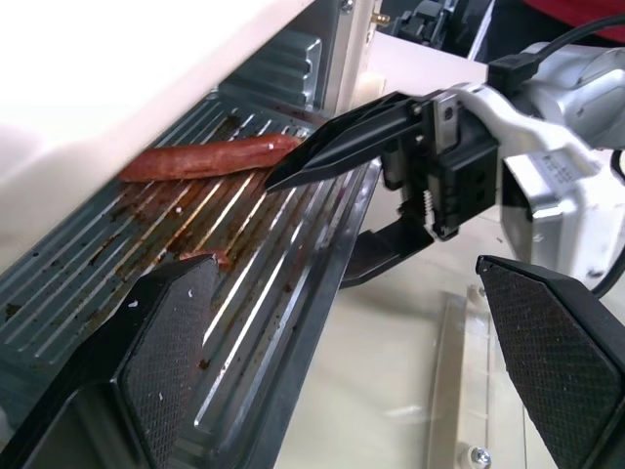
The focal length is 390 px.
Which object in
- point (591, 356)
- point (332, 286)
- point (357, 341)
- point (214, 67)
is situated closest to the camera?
point (591, 356)

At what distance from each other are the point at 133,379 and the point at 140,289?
2.1cm

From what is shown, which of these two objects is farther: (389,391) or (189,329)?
(389,391)

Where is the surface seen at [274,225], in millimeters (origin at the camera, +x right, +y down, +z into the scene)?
(-20, -6, 217)

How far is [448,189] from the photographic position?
176 millimetres

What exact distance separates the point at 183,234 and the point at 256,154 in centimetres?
6.7

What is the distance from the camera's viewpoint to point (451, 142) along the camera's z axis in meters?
0.172

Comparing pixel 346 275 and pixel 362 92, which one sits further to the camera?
pixel 362 92

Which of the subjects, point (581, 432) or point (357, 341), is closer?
point (581, 432)

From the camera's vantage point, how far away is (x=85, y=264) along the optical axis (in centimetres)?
18.6

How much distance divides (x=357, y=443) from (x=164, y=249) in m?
0.146

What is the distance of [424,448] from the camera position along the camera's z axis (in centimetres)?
20.8

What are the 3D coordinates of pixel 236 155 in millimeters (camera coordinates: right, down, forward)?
(-45, -49, 235)

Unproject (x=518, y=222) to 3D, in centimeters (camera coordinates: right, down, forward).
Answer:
(8.6, -0.6, 16.0)

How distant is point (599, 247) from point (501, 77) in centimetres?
9.9

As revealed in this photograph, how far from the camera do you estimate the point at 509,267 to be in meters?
0.090

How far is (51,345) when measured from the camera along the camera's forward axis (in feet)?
0.519

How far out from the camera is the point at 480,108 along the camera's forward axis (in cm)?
17.7

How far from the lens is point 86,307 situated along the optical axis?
0.564 feet

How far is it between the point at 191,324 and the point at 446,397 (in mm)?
195

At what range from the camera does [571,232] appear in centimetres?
14.0

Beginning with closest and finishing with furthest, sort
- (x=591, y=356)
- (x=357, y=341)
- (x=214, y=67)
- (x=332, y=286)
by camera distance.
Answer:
(x=591, y=356) → (x=214, y=67) → (x=332, y=286) → (x=357, y=341)

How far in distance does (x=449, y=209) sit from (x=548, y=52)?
0.101 metres
